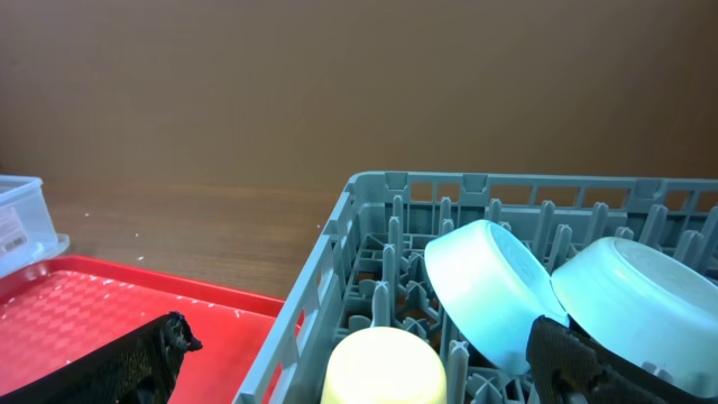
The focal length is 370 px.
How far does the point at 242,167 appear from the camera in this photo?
2.255 feet

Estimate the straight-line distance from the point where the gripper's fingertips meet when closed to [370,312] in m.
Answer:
0.277

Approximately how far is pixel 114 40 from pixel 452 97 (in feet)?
1.952

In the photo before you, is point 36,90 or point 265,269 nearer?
point 265,269

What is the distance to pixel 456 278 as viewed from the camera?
0.255m

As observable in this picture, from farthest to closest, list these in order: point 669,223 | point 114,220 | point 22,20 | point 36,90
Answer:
1. point 36,90
2. point 22,20
3. point 114,220
4. point 669,223

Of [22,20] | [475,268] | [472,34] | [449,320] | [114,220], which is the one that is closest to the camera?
[475,268]

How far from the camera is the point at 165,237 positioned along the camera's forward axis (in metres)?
0.539

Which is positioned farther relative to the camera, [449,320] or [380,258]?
[380,258]

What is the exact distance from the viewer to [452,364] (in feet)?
0.714

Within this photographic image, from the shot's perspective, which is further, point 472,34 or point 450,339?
point 472,34

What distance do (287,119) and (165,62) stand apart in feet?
0.790

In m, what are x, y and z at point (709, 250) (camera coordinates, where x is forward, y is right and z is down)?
(0.391, 0.383, 0.054)

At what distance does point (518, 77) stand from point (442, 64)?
111 millimetres

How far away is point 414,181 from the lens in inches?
17.69

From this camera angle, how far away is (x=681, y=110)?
0.497 metres

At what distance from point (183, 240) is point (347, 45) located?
383mm

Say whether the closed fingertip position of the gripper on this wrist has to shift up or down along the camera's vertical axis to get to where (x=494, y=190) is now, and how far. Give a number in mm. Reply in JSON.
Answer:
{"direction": "up", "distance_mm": 48}

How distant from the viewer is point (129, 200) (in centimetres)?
67.6

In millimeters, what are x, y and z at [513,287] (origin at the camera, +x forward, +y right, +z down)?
(237, 103, 57)

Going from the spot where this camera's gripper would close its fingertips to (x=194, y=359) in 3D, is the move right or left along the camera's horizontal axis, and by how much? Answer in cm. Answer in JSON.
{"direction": "left", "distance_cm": 14.5}

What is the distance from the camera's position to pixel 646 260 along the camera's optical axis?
0.856 ft

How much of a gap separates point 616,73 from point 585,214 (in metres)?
0.230

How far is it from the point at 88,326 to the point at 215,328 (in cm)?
13.6

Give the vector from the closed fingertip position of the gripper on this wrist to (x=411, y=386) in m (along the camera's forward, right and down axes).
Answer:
(0.070, 0.025, 0.050)

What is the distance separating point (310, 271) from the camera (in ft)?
0.906

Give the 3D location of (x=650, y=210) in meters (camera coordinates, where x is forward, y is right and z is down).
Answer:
(0.409, 0.335, 0.011)
